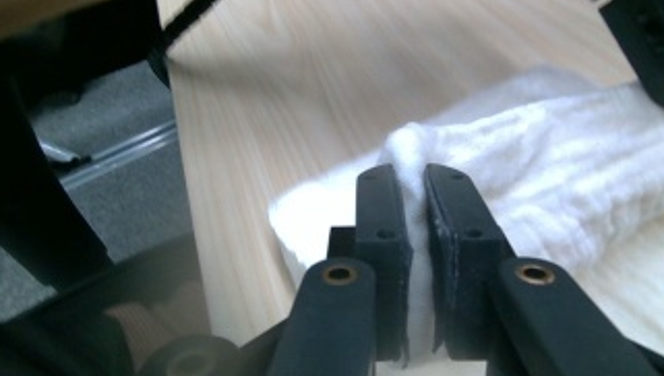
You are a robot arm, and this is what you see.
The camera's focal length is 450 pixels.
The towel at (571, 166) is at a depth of 13 centimetres.
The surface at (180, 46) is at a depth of 31 centimetres.
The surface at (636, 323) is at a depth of 14 centimetres.
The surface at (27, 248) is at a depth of 41 centimetres.
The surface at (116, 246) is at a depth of 111 centimetres.
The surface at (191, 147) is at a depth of 25 centimetres.
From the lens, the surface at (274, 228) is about 18 centimetres away.
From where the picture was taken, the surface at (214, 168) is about 23 centimetres away.
